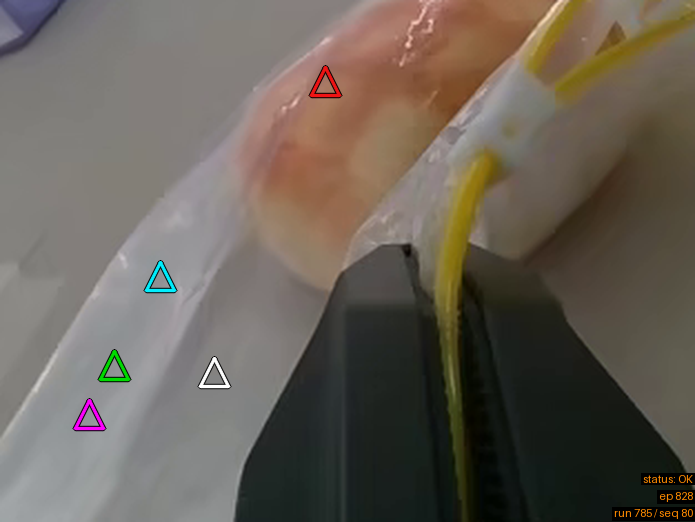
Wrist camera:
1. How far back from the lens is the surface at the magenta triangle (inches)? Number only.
8.2
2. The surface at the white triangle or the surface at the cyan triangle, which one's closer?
surface at the white triangle
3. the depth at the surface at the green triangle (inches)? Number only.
8.5
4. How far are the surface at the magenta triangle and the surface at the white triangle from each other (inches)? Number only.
1.3
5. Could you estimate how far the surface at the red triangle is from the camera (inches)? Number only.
7.4
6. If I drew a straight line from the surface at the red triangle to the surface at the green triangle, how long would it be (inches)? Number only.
3.5
